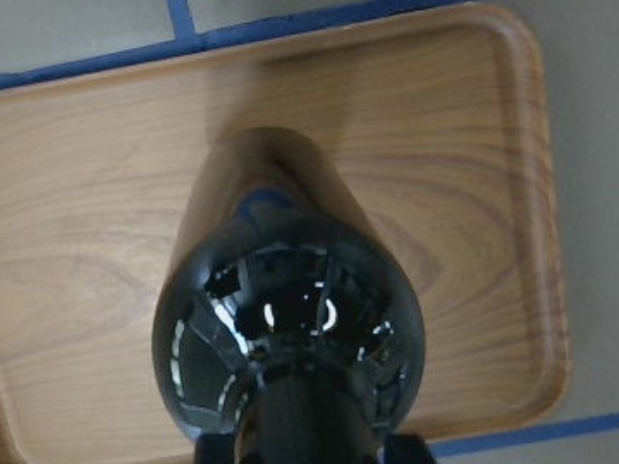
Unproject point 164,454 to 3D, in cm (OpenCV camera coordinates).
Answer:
(-8.1, 12.3, 44.2)

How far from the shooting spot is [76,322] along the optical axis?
0.415 m

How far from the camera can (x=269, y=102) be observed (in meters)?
0.387

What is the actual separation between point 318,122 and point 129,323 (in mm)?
145

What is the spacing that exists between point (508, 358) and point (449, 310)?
0.042m

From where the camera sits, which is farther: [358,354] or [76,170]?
[76,170]

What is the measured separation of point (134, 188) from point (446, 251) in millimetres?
162

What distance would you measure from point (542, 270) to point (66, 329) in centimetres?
25.0

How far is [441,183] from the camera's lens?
40.4 cm

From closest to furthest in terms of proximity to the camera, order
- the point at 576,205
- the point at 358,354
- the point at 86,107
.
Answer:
the point at 358,354, the point at 86,107, the point at 576,205

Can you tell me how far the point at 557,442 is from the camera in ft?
1.489

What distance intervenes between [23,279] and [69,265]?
26mm

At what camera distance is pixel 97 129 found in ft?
1.265

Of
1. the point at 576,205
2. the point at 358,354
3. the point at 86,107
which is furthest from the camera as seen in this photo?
the point at 576,205

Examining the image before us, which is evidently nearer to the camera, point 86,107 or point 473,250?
point 86,107

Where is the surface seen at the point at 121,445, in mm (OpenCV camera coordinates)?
(-104, 118, 439)

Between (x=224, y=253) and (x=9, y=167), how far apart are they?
22.5 centimetres

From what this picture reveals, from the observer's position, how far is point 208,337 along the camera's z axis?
0.649 feet

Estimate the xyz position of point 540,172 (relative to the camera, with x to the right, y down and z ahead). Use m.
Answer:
(0.115, -0.030, 0.404)

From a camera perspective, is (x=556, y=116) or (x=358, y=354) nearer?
(x=358, y=354)

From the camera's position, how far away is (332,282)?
202 mm

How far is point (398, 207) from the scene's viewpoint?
40.7cm

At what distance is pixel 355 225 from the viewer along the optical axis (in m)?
0.227
